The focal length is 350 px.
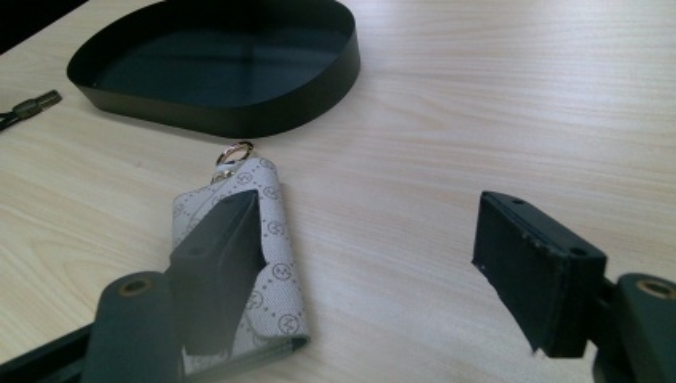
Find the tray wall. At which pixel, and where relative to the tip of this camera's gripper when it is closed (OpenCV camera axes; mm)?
(239,115), offset (-75, -58, 123)

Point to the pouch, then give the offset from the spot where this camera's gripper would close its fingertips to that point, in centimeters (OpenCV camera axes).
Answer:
(275, 264), offset (-3.7, 2.6, 4.5)

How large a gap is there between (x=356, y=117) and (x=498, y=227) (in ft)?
0.559

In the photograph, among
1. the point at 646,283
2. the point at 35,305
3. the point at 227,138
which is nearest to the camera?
the point at 646,283

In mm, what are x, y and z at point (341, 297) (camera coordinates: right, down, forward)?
(2, 51, 167)

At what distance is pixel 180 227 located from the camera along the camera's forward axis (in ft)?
0.605

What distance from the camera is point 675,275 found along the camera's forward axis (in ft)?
0.471

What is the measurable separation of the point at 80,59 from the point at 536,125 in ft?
1.356

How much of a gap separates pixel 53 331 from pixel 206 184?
114 millimetres

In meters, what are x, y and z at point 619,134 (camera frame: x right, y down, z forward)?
(0.157, -0.031, 0.191)

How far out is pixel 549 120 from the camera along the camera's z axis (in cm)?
20.8

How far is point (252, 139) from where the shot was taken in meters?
0.252

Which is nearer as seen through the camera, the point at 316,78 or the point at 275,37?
the point at 316,78

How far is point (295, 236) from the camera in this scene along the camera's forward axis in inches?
7.62

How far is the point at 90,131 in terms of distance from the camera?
0.305 meters

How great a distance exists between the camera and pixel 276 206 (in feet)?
0.600

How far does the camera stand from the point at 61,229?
0.235m

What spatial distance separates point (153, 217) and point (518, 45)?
28.6 centimetres

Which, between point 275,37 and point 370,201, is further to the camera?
point 275,37
